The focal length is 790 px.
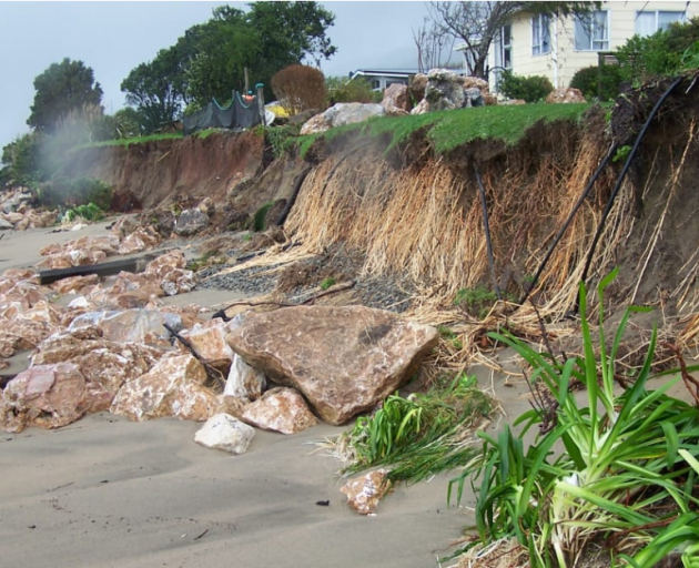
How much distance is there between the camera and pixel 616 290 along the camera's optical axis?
19.6 feet

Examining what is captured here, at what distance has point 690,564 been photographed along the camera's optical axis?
209cm

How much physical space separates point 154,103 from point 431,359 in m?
53.6

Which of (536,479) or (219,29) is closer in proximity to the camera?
(536,479)

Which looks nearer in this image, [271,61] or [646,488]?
[646,488]

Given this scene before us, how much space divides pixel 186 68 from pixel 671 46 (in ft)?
131

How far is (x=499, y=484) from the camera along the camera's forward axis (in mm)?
2650

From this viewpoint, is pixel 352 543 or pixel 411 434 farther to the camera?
pixel 411 434

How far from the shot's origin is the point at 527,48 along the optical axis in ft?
91.7

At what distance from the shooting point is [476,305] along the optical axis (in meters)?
6.72

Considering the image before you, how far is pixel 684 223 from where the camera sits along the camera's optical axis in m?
5.70

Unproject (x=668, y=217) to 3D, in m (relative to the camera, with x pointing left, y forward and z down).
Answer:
(-2.36, 5.81, -0.49)

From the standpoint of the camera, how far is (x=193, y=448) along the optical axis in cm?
489

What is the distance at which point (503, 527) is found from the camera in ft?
8.66

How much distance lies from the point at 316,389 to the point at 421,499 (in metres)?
1.53

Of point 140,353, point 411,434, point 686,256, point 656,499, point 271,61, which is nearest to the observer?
point 656,499

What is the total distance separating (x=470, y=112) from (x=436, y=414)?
15.7 feet

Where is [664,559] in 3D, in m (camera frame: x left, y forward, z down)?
(-0.88, 2.19, 0.77)

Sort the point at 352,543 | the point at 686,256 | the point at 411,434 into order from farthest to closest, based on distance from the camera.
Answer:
1. the point at 686,256
2. the point at 411,434
3. the point at 352,543

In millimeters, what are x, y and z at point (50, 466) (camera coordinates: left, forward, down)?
(1781, 4684, 1087)

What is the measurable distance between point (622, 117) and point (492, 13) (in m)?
22.2

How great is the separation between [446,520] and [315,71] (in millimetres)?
21686

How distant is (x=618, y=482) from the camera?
2.38m
